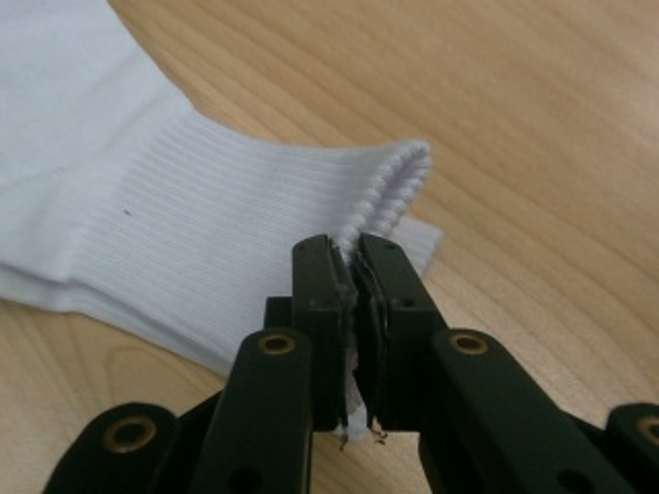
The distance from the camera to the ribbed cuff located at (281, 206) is 14cm.
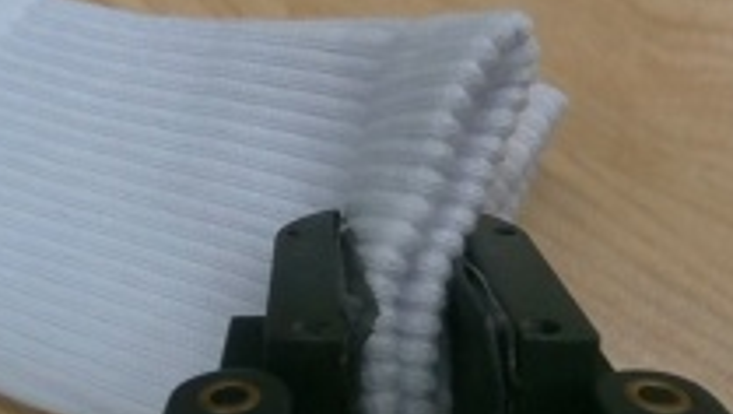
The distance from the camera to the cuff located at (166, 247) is 12cm.
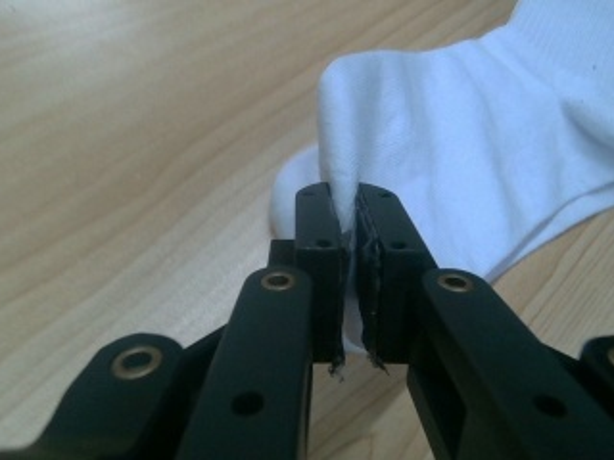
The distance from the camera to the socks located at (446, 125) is 17cm.
